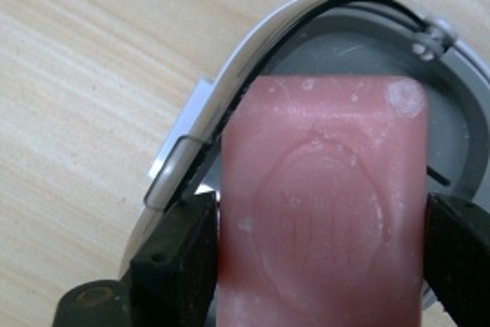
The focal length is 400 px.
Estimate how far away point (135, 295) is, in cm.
7.0
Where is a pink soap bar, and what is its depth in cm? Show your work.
Position in the image: (322, 202)
Endpoints: (221, 222), (424, 229)
Size in the image = √((424 - 221)² + (229 - 222)²) = 203 px
Physical size ≈ 4.8 cm
Distance = focal length × physical size / size in the image = 400 × 4.8 / 203 = 9.5 cm
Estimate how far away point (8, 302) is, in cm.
18.8
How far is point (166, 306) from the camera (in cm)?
7.1
